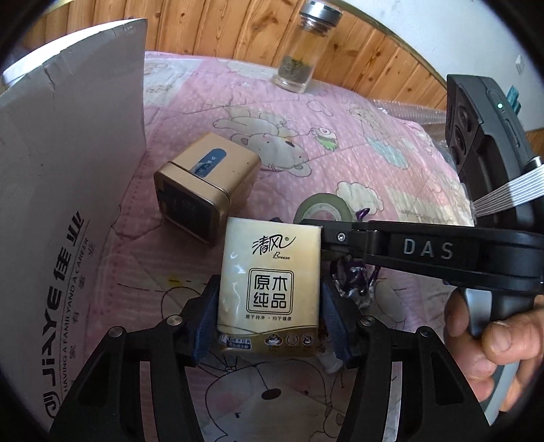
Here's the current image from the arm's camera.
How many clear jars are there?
There is one clear jar.
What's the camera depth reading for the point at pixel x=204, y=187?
0.103 m
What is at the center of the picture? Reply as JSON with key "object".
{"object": "cream pack with Chinese writing"}
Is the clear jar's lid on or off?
The clear jar's lid is on.
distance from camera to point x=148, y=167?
0.151 m
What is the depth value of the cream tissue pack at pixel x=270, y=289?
0.099 m
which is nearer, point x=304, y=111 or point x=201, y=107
point x=201, y=107
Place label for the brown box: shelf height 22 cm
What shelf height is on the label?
22 cm
